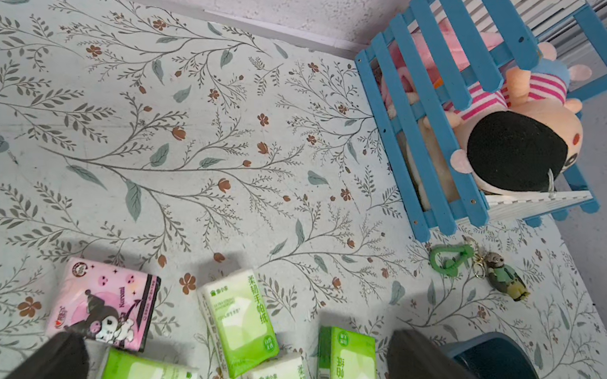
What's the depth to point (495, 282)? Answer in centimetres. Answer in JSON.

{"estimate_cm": 56.7}

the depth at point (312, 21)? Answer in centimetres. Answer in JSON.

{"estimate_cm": 55.9}

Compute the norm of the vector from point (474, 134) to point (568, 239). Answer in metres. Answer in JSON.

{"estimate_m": 0.446}

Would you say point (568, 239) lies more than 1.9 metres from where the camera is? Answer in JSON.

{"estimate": false}

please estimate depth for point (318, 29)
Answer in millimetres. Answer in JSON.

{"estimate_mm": 575}

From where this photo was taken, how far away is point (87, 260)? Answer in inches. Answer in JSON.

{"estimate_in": 10.1}

